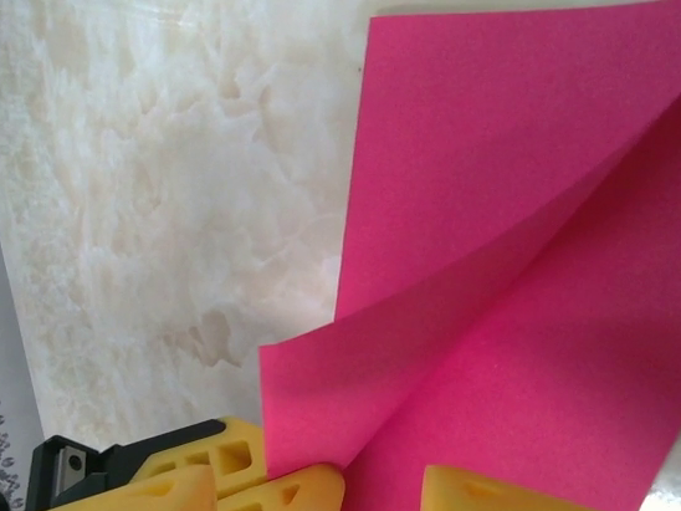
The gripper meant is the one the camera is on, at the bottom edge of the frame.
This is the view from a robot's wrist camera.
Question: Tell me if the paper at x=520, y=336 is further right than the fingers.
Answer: yes

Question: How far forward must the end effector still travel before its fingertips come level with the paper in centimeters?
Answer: Around 3.0 cm to go.

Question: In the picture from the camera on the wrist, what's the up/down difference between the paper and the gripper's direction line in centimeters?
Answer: Offset is 1.6 cm up.

